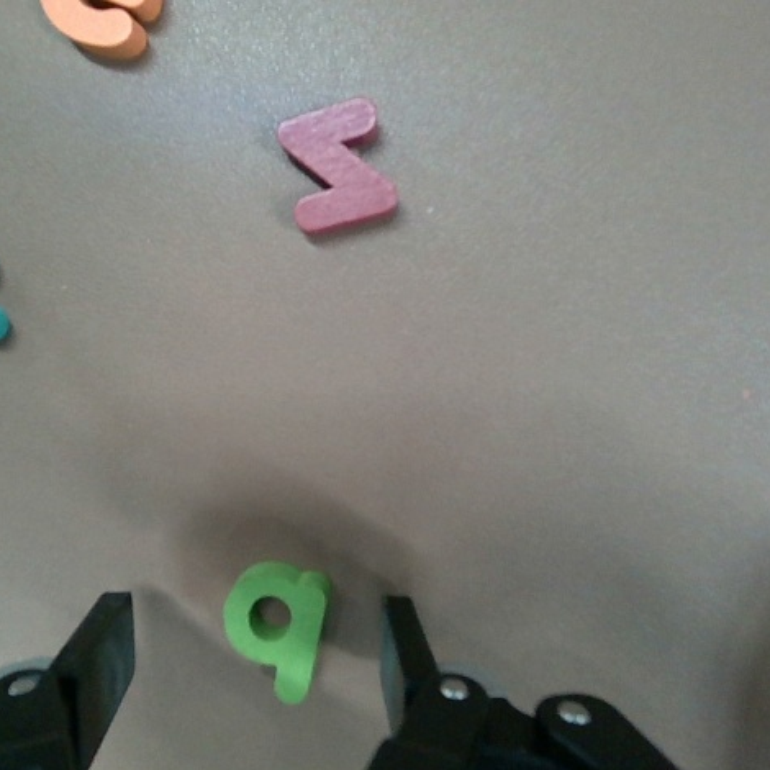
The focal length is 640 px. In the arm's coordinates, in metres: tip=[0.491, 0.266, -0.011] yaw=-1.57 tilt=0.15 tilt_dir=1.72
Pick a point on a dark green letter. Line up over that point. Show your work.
Dark green letter: pixel (277, 621)
Going straight down, the gripper lands at: (260, 626)
Error right in the image ≈ 0.005 m
Error up in the image ≈ 0.003 m
Image right, in the arm's axes = (cos(yaw), sin(yaw)) = (cos(-1.57), sin(-1.57)) = (0.001, -1.000)
Image up, in the arm's axes = (-sin(yaw), cos(yaw)) = (1.000, 0.001)
Move = error right * image right + error up * image up = 0.005 * (0.001, -1.000) + 0.003 * (1.000, 0.001) = (0.003, -0.005) m
Goal = tip + move = (0.491, 0.266) + (0.003, -0.005) = (0.494, 0.261) m
Distance to move = sqrt(0.003^2 + (-0.005)^2) = 0.006 m
Lined up before the move (within 0.02 m)? 0.006 < 0.02, so yes
